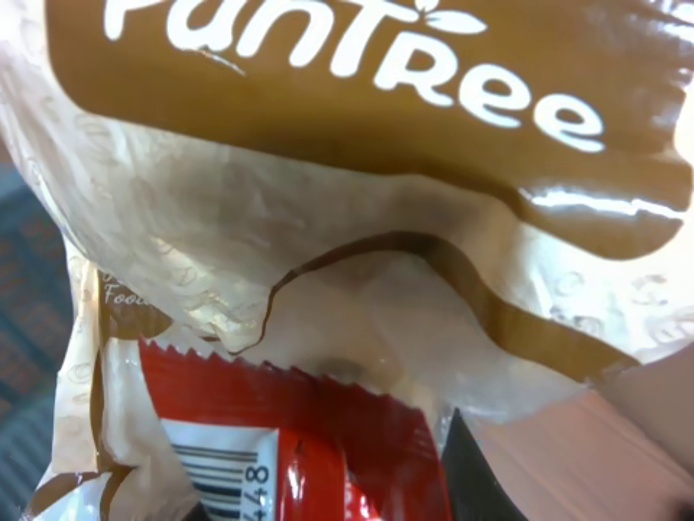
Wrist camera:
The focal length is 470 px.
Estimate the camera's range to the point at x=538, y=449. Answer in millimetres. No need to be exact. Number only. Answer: 581
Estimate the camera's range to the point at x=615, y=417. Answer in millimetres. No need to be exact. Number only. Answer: 632
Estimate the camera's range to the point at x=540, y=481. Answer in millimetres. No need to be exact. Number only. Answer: 562
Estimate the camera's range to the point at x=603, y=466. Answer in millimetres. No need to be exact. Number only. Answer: 593
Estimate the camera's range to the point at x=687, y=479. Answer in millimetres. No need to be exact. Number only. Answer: 615
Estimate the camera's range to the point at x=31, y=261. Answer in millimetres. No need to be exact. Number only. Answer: 319
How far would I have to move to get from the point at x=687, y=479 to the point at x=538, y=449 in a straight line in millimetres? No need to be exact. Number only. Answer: 222
